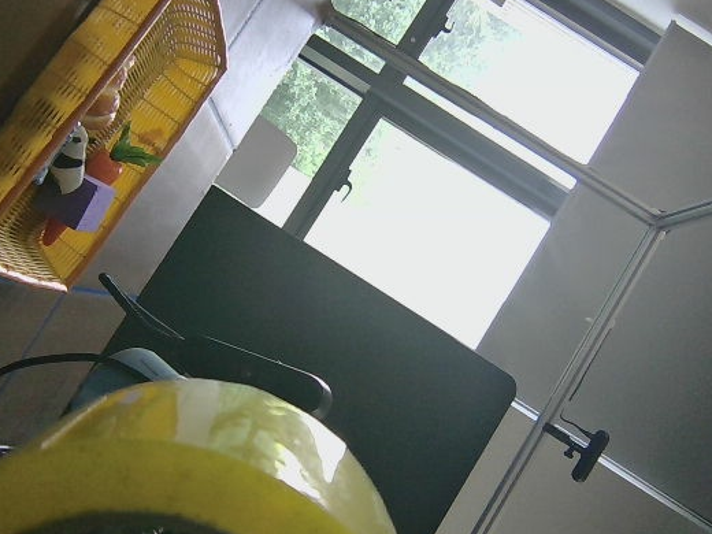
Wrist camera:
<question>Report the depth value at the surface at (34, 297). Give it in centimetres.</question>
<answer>91.6 cm</answer>
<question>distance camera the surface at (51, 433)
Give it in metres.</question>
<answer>0.127 m</answer>
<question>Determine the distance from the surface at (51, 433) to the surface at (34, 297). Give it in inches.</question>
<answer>35.0 in</answer>
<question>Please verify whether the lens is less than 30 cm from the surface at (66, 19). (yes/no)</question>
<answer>no</answer>
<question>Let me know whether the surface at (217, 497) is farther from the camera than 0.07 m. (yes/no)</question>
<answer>yes</answer>
